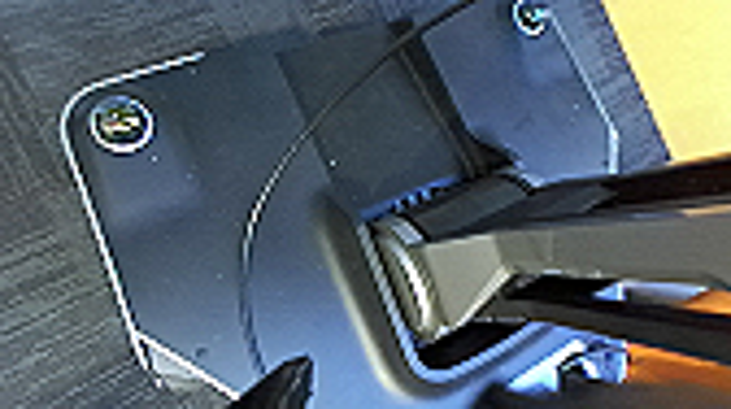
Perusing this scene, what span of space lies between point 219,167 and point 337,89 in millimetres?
186

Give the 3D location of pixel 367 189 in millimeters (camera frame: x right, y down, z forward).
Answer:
(8, -31, 460)

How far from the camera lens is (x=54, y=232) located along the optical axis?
1.901 ft

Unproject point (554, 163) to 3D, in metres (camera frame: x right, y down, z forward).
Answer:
(0.257, -0.069, 0.515)

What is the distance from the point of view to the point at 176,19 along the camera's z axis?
664 mm

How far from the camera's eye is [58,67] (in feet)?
1.972

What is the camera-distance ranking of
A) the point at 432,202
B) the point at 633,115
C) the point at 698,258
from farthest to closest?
the point at 633,115 > the point at 432,202 > the point at 698,258

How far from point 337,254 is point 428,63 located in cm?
28.2

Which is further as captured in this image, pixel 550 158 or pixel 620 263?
pixel 550 158

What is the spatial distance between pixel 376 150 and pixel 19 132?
0.539 metres

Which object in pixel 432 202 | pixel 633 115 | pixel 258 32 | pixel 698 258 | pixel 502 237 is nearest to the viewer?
pixel 698 258

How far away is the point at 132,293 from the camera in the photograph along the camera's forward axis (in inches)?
13.93

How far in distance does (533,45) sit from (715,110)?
0.733 meters

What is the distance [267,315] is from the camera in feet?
1.243

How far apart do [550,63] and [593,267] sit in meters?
0.453

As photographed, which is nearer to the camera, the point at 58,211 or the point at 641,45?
the point at 58,211

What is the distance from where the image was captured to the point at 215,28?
0.684m

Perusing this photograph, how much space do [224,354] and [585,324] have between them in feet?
0.985

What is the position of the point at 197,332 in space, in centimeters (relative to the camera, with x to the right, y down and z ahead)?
(-15.1, 10.9, 36.2)

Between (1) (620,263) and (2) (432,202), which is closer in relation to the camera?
(1) (620,263)

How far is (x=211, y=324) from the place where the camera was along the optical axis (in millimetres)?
366

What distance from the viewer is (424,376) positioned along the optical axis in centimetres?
38.3

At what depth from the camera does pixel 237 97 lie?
0.418 meters
